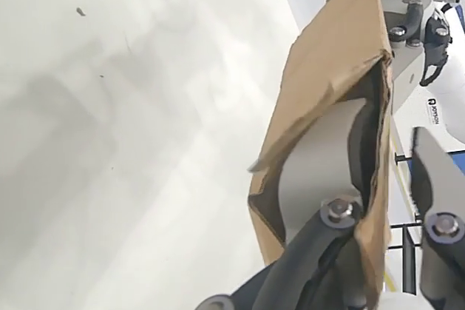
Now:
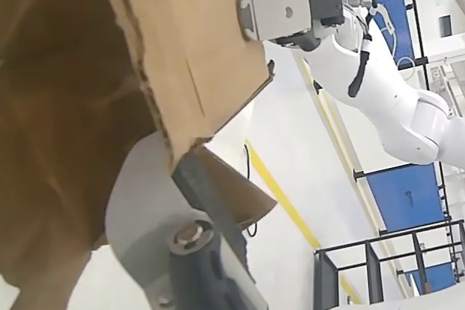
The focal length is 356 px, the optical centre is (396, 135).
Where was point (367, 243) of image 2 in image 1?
[405, 227]
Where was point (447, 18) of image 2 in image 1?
out of view
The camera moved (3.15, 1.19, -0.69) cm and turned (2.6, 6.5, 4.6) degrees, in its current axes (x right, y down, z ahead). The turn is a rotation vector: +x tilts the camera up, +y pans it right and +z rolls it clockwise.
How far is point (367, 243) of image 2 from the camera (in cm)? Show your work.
In image 1: (405, 227)
Lens distortion: small
Without the rotation = (405, 227) rotated by (-2.6, -6.5, -4.6) degrees = (373, 245)
Parallax in x = 373 − 367 = 6 px, too small to triangulate
Estimated depth ≈ 245.1 cm
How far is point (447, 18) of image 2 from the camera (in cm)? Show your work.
In image 1: out of view, so can't triangulate
Estimated depth ≈ 666.4 cm
